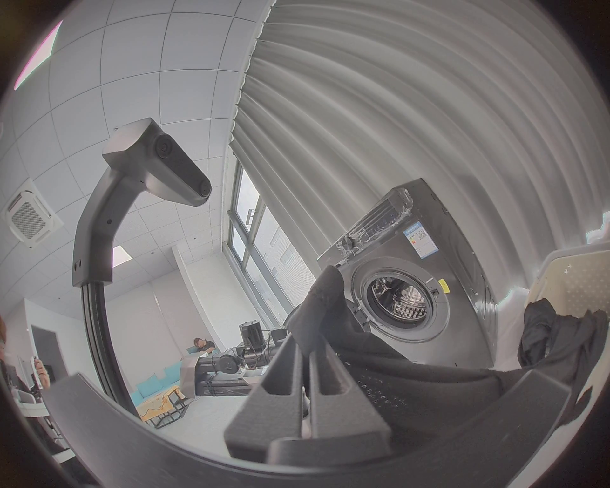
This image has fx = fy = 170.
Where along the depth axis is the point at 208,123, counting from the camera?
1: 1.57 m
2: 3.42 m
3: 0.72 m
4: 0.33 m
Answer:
1
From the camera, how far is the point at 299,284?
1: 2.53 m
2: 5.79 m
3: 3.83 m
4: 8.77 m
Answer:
1
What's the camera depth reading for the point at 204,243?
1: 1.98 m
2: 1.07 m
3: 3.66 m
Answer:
3
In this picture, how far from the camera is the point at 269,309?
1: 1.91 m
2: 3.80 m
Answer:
2
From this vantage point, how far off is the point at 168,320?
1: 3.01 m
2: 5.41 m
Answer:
1
